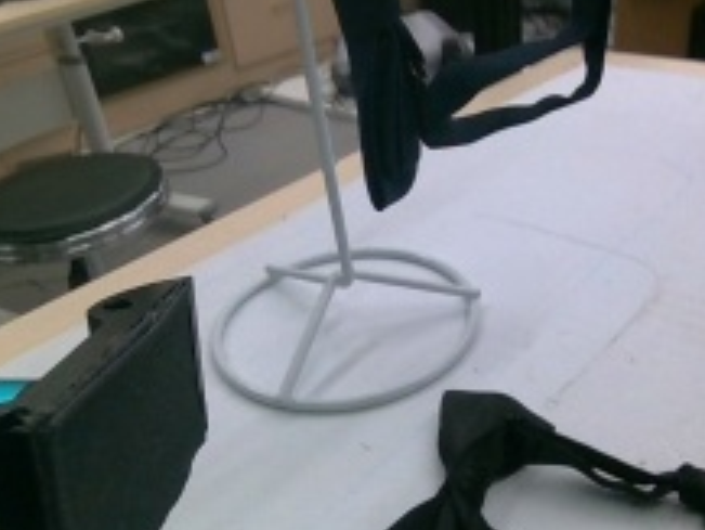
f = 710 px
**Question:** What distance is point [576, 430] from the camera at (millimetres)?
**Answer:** 279mm

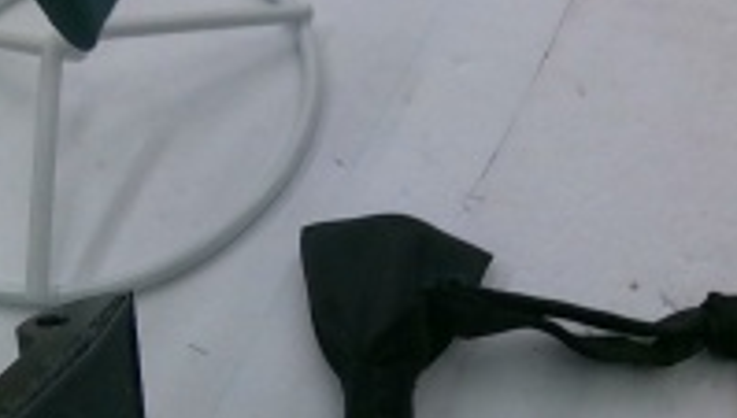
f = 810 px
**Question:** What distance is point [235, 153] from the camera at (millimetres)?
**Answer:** 234mm

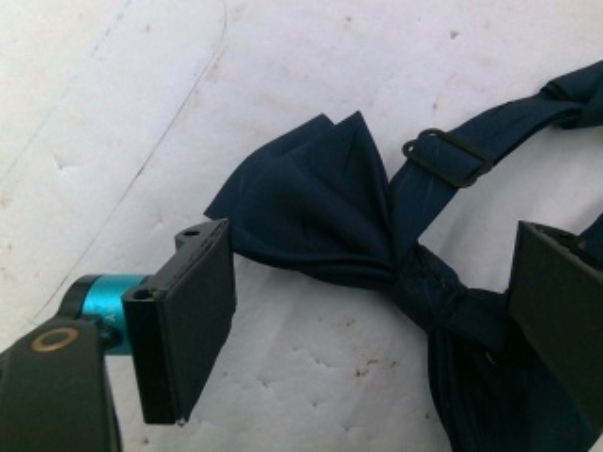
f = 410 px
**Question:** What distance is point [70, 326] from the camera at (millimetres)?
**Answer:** 66mm

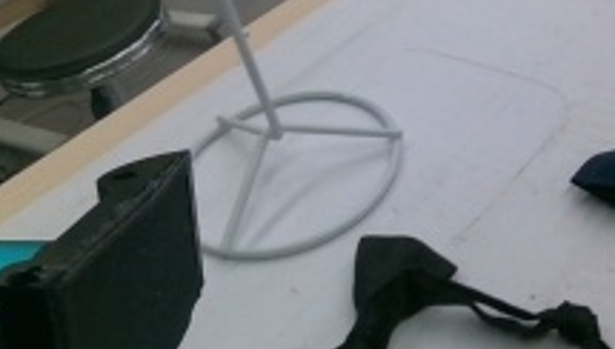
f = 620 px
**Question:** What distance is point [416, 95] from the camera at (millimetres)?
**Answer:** 384mm

